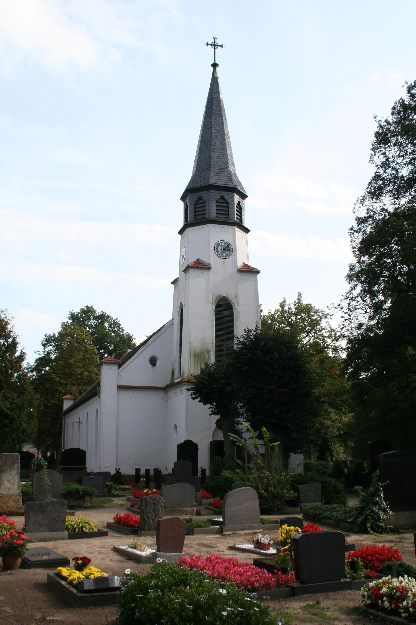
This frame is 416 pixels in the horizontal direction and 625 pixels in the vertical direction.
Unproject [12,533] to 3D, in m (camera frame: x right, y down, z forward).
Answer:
(-3.38, 3.81, 9.47)

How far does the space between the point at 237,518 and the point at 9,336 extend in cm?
2215

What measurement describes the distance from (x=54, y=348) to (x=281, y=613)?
45.1m

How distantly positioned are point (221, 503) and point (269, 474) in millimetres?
2218

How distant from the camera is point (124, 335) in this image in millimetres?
64375

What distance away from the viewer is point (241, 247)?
34688mm

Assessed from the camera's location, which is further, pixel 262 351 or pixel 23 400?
pixel 23 400

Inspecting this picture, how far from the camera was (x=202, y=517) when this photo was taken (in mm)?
16359

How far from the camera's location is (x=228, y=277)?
33.8m

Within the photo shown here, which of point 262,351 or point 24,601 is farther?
point 262,351

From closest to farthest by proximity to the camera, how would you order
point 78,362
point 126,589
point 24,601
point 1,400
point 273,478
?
point 126,589 < point 24,601 < point 273,478 < point 1,400 < point 78,362

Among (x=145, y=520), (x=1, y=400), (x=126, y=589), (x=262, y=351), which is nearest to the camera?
(x=126, y=589)

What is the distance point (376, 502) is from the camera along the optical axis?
13961 millimetres

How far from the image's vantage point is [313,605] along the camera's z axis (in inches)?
278

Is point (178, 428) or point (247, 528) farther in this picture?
point (178, 428)

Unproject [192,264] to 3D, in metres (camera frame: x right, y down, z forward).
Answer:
(-0.96, -2.86, 32.97)

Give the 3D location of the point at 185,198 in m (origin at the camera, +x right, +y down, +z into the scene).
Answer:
(-1.45, -7.45, 36.03)

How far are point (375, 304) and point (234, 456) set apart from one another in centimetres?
1016

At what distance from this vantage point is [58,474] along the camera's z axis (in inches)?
734

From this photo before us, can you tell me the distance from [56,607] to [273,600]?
9.23ft

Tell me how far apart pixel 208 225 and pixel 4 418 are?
16232 mm

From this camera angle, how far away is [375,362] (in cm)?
2322

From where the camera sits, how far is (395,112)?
25047mm
